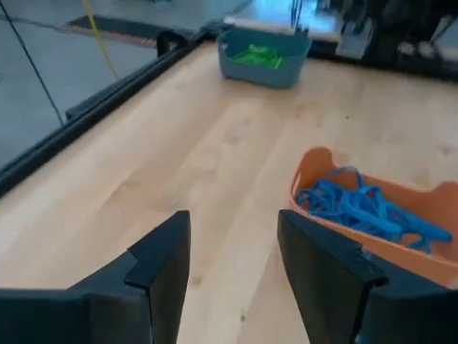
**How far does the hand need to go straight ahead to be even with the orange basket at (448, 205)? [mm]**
163mm

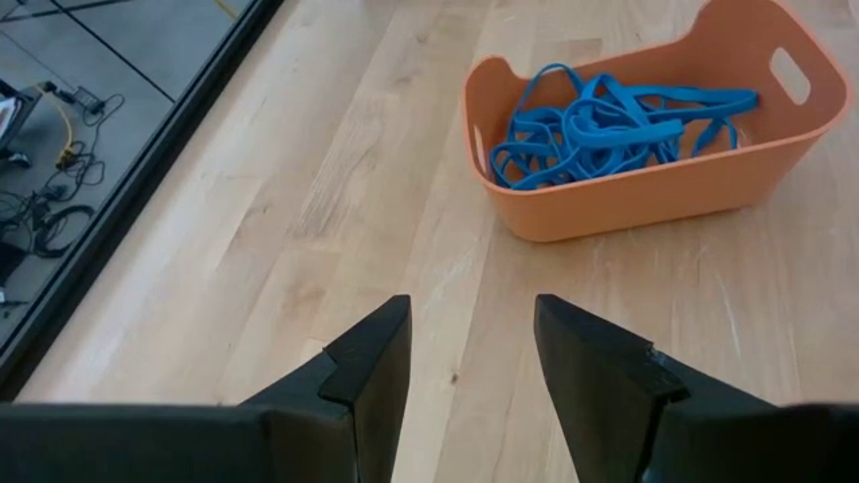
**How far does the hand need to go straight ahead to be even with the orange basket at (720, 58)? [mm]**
156mm

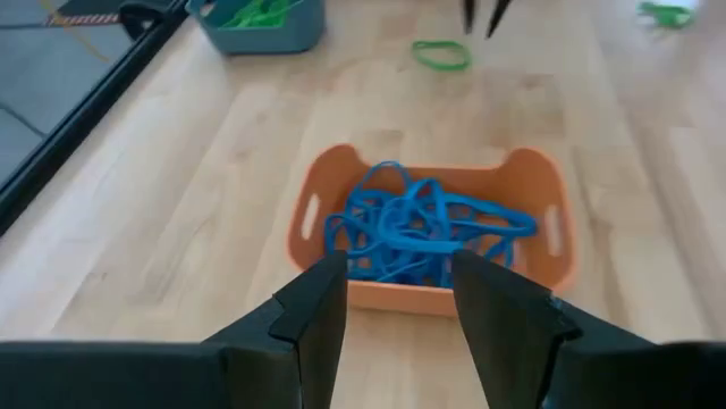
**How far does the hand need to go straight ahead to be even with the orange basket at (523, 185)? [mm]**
132mm

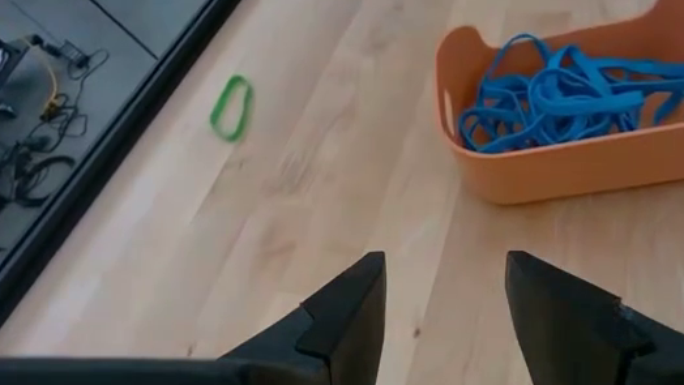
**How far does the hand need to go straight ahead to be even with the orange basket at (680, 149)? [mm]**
88mm

